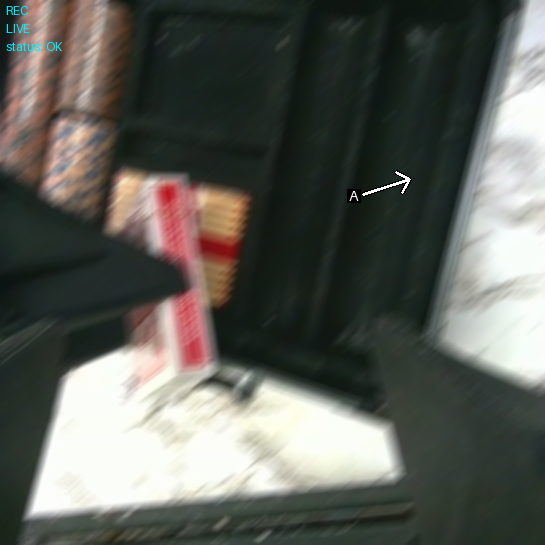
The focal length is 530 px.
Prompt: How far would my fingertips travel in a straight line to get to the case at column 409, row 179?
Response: 172 mm

